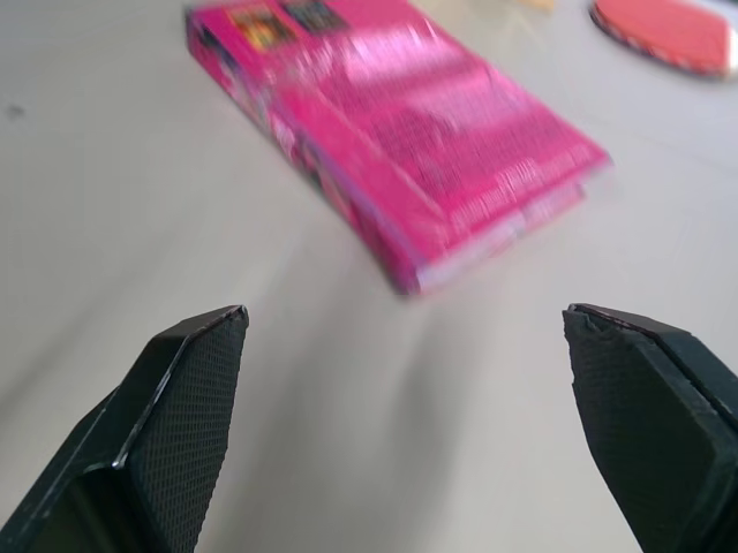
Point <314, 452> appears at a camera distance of 0.146 m.
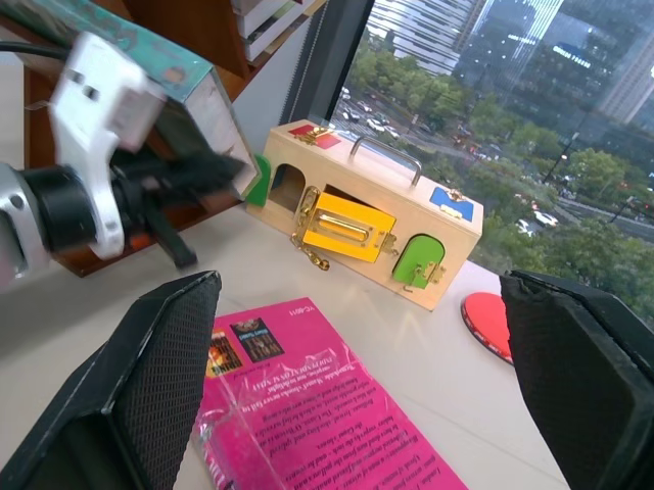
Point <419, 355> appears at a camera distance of 0.404 m.
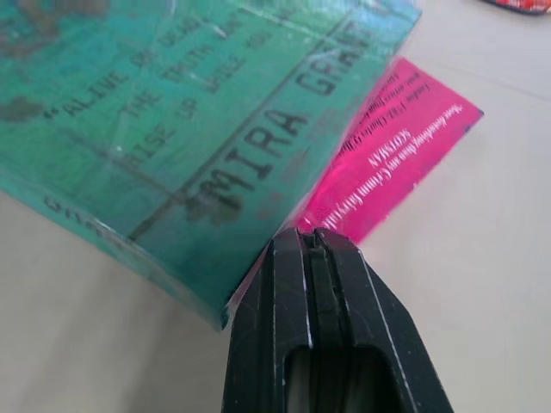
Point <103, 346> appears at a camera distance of 0.105 m.
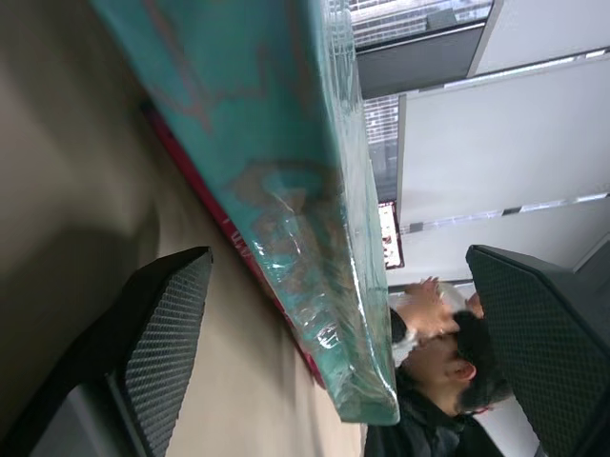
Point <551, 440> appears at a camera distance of 0.068 m.
